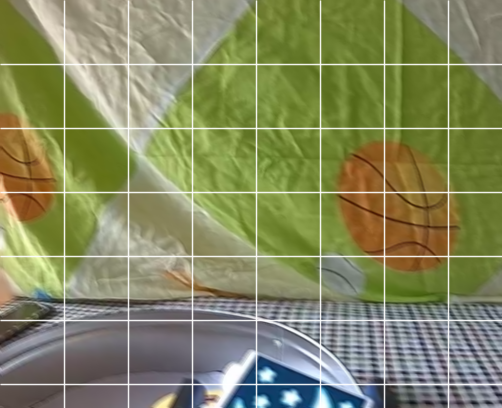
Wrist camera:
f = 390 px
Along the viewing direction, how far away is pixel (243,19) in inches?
About 16.8 in.
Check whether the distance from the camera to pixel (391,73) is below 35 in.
Yes.
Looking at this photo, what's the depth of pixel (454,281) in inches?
About 17.4 in.
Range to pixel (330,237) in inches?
About 17.9 in.
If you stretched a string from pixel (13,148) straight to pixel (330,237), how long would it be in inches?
About 17.9 in.
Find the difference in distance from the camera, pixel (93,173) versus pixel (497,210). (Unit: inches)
About 2.7 in.
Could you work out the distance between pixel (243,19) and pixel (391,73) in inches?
About 7.1 in.
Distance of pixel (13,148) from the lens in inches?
About 18.8 in.
